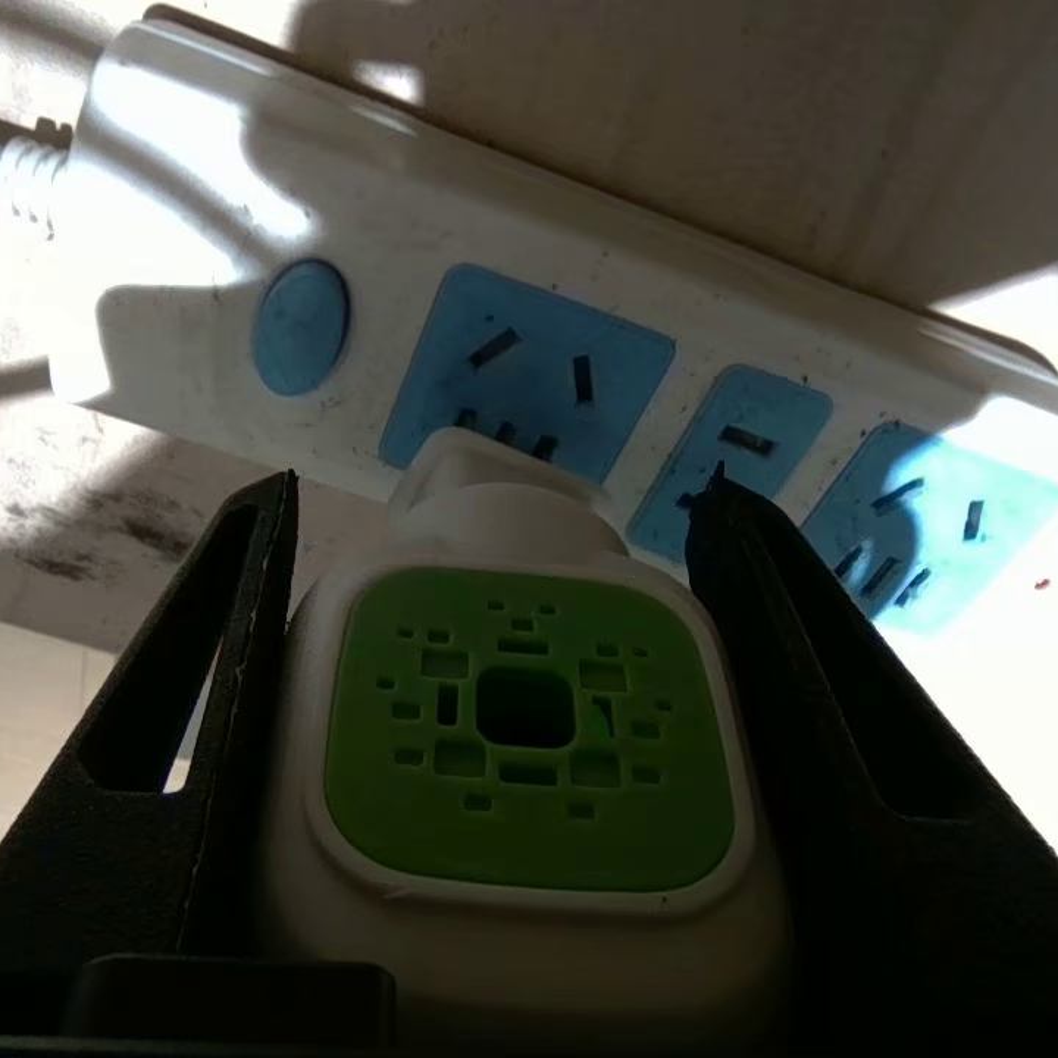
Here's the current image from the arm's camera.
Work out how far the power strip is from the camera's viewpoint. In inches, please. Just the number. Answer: 6
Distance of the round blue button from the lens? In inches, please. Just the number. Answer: 6
